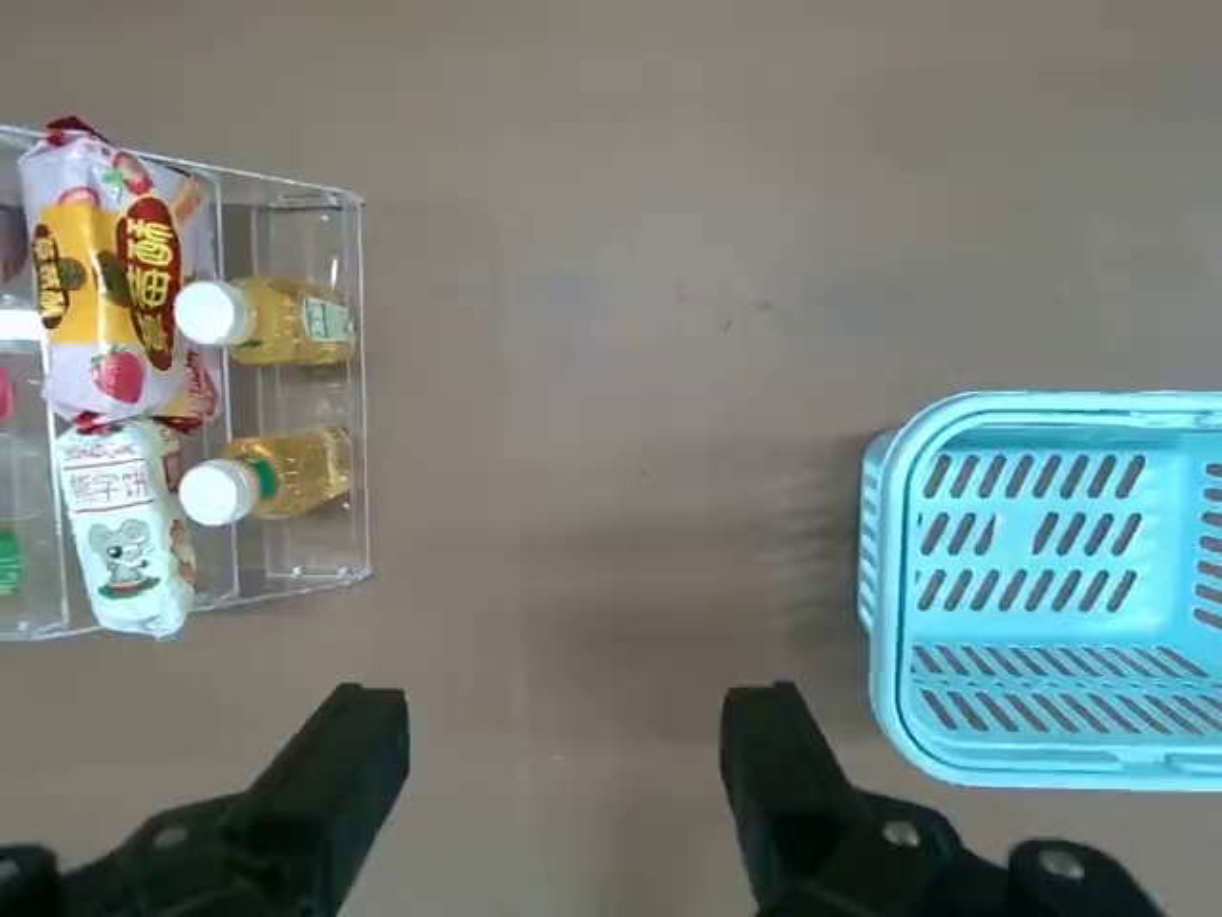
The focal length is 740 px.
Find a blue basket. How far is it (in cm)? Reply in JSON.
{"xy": [1041, 572], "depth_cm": 59.7}
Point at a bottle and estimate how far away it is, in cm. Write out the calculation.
Pixel: (270, 476)
Edge pixels: (259, 436), (272, 519)
Size in the image = sqrt((272 - 259)^2 + (519 - 436)^2) = 84 px
Actual size ≈ 6.0 cm
Distance from the camera = focal length * actual size / size in the image = 740 * 6.0 / 84 = 52.9 cm
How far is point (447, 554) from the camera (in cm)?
62.0
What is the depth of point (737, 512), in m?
0.61
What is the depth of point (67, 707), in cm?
64.9
